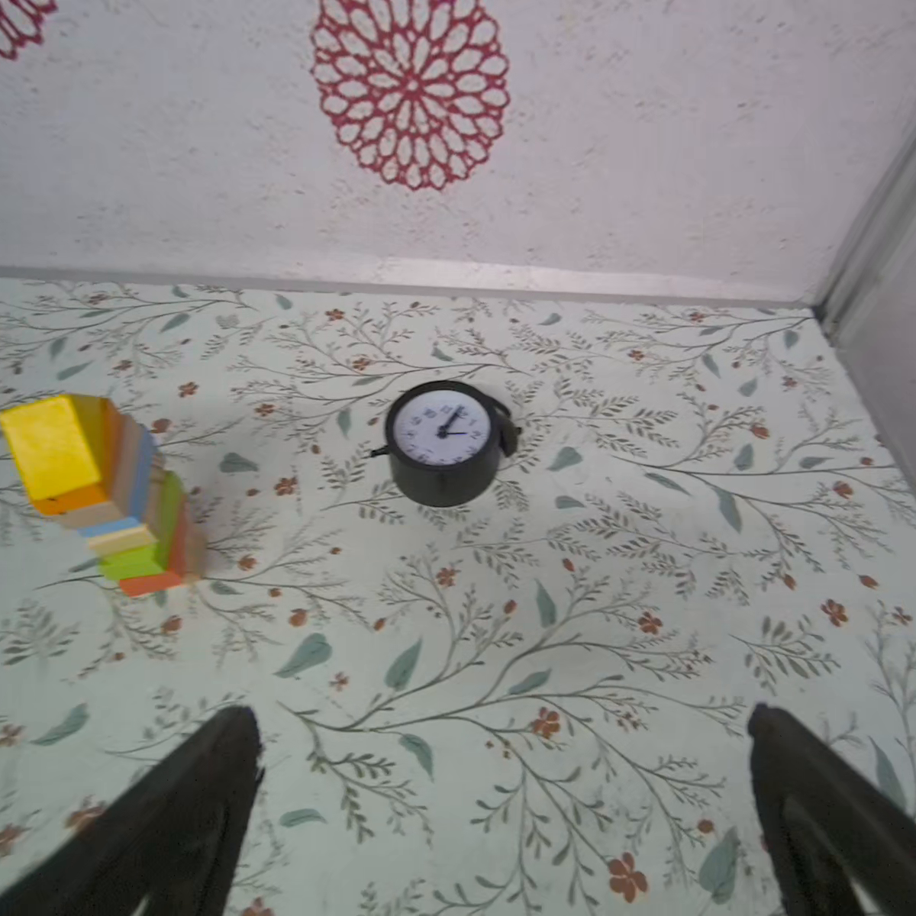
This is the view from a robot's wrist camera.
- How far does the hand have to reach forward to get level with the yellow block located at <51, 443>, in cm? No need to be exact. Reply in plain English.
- Along where the gripper points, the separation between its tips and the yellow block located at <51, 443> is 16 cm.
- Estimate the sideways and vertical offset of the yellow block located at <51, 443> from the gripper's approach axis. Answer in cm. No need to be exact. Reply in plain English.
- In the end effector's frame, pointing the fingers straight at the yellow block located at <51, 443> calls for a shift of 21 cm left and 2 cm down.
